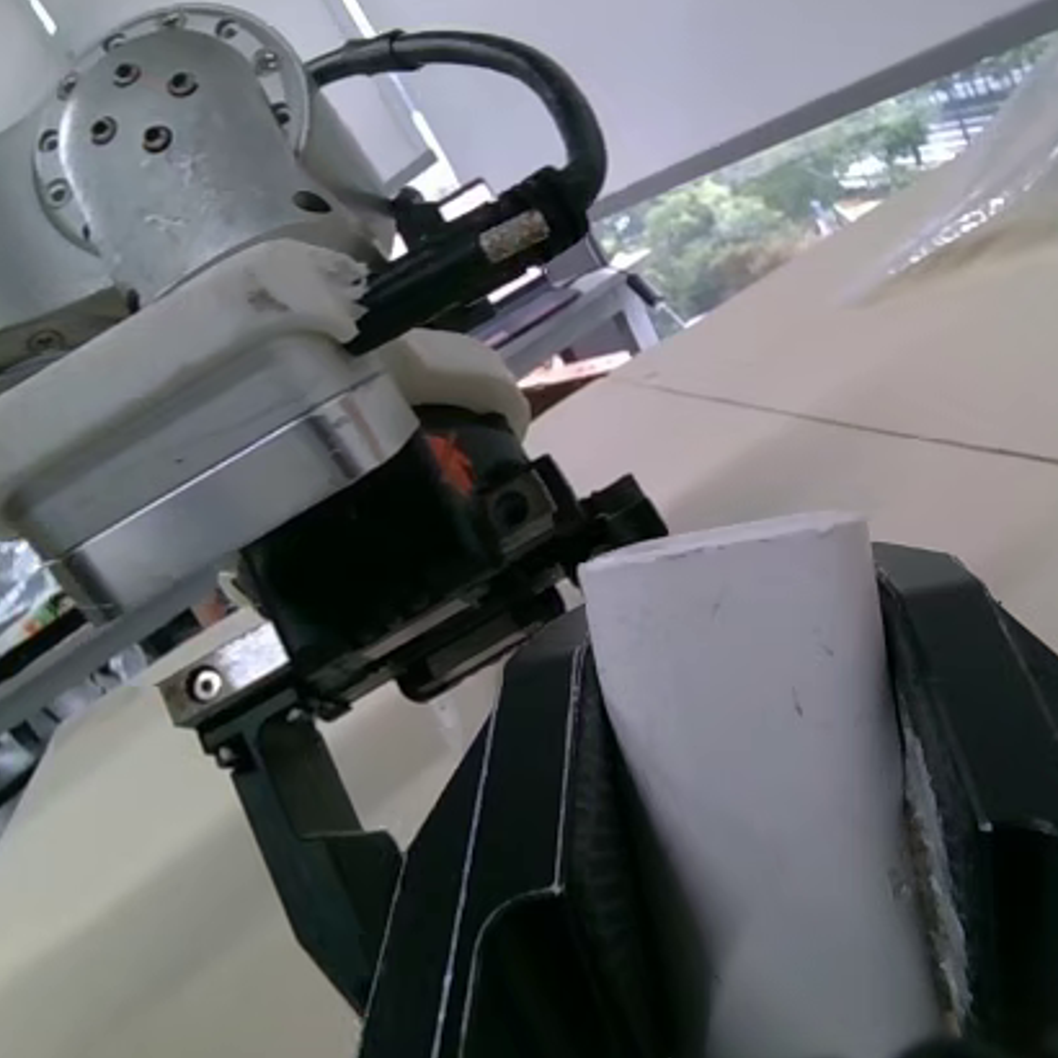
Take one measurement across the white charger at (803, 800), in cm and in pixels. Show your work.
Actual span ≈ 1.9 cm
Endpoints: (650, 823), (901, 786)
Apparent span = sqrt((901 - 650)^2 + (823 - 786)^2) = 254 px
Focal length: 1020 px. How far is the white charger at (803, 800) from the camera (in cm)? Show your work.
Depth = focal length * actual span / apparent span = 1020 * 1.9 / 254 = 7.6 cm
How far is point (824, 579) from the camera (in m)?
0.07
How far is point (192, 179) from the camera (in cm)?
16.5
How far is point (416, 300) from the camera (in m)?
0.12
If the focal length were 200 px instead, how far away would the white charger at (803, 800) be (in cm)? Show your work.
Depth = focal length * actual span / apparent span = 200 * 1.9 / 254 = 1.5 cm
